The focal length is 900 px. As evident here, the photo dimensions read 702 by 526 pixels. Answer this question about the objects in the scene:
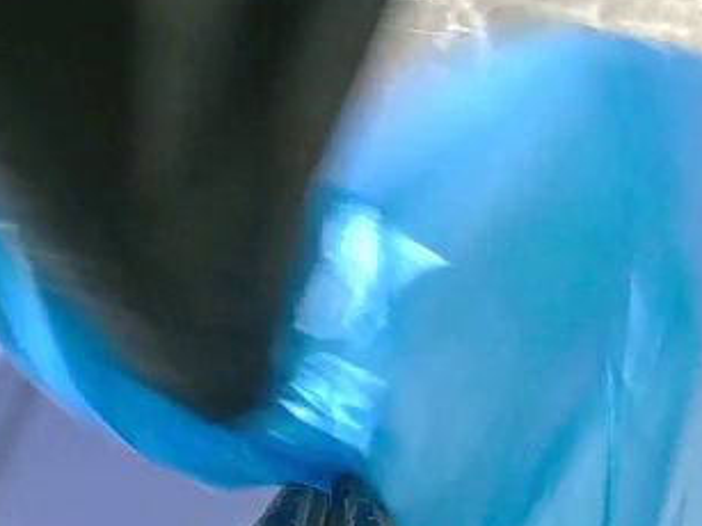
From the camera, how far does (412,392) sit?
0.489 ft

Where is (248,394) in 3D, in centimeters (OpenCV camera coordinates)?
(-1.3, 1.7, 11.3)

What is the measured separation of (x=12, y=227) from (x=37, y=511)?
0.676 feet

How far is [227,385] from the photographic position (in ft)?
0.357

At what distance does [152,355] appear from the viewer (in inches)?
4.01

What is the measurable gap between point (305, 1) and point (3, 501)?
0.683ft

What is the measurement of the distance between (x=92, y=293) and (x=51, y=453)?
0.610 ft

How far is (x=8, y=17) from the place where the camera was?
7.0 centimetres

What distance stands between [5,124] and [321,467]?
7.7 centimetres

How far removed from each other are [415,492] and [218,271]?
6.6cm

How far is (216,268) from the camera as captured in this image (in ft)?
0.321

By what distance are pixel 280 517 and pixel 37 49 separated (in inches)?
2.51

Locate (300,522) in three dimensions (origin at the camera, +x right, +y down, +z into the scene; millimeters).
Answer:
(-6, 32, 109)

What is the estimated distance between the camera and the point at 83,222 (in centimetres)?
8.2

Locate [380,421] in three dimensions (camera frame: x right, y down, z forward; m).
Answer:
(0.005, 0.026, 0.143)

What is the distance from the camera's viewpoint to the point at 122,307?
0.305ft

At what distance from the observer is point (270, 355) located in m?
0.112

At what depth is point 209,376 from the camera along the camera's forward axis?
106 mm
